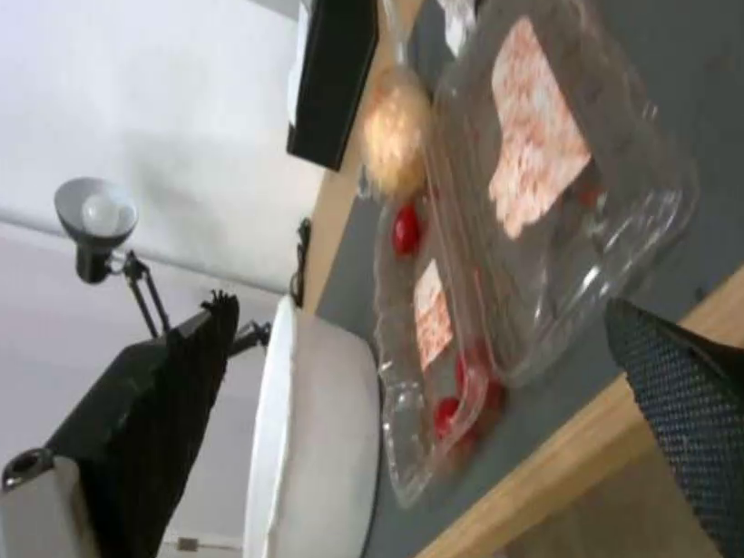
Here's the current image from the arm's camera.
Q1. Let me know whether the beige ball exceeds 4.5 inches in width.
A1. no

Q2. depth of the beige ball
Use inches.
A2. roughly 14.8 inches

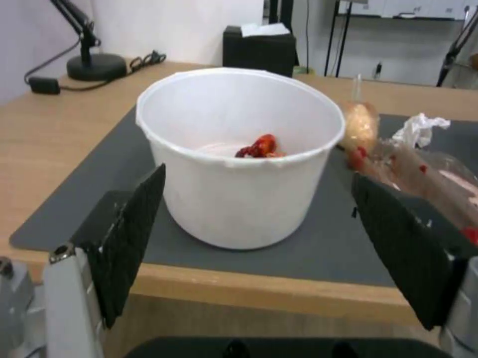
Q3. Let me know whether the white bowl exceeds 10 inches in width.
A3. no

Q4. depth of the white tissue at (416, 132)
Use inches.
A4. roughly 17.3 inches

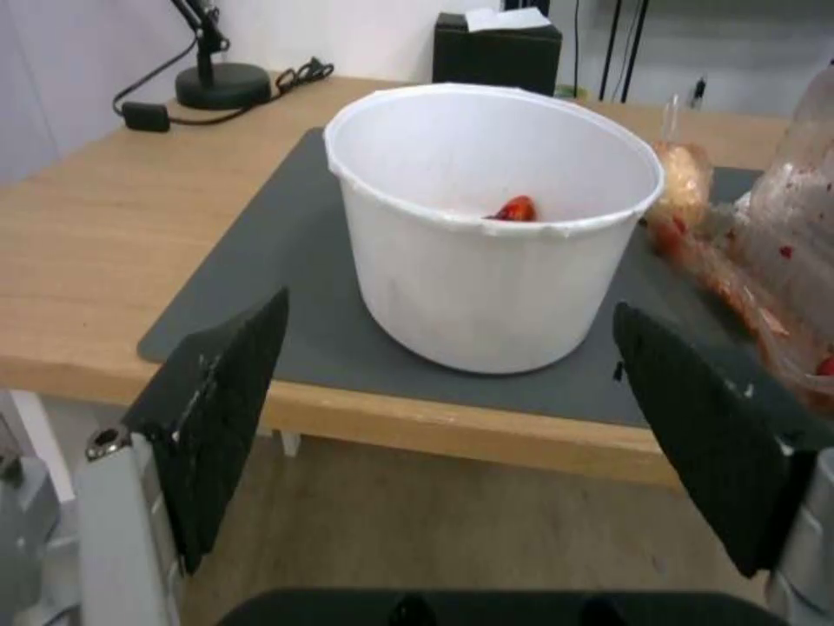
Q5. depth of the white bowl
Use inches.
A5. roughly 9.9 inches

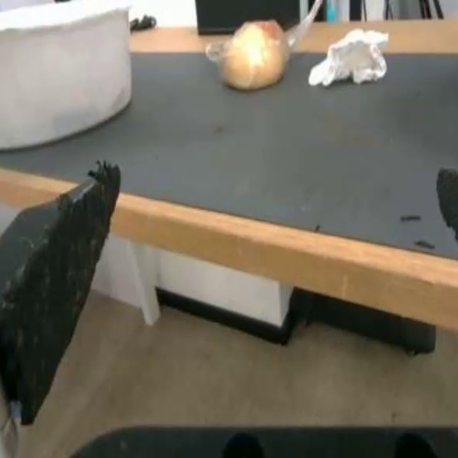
Q6. depth of the white tissue at (355, 55)
Use inches.
A6. roughly 17.9 inches

